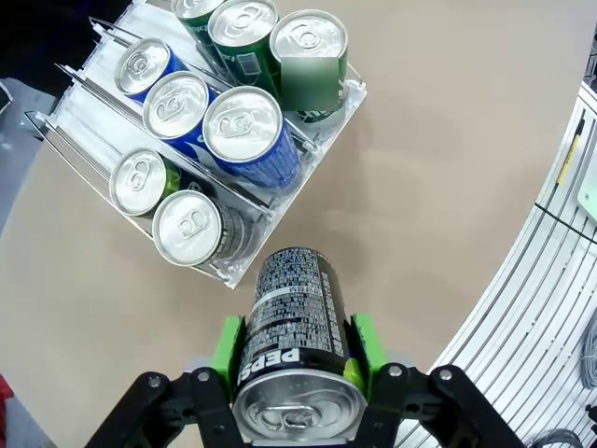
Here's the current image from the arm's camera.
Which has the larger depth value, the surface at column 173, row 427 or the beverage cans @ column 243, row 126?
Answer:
The beverage cans @ column 243, row 126 is further away.
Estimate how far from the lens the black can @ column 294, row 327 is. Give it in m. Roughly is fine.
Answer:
I'd say 0.13 metres.
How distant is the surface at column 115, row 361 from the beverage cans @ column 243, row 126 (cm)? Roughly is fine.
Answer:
Around 34 centimetres.
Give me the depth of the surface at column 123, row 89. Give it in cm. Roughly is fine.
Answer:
It's roughly 22 centimetres from the lens.
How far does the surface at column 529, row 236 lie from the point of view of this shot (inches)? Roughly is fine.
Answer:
The depth is 17 inches.
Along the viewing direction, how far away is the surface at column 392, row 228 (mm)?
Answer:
It's 330 millimetres away.
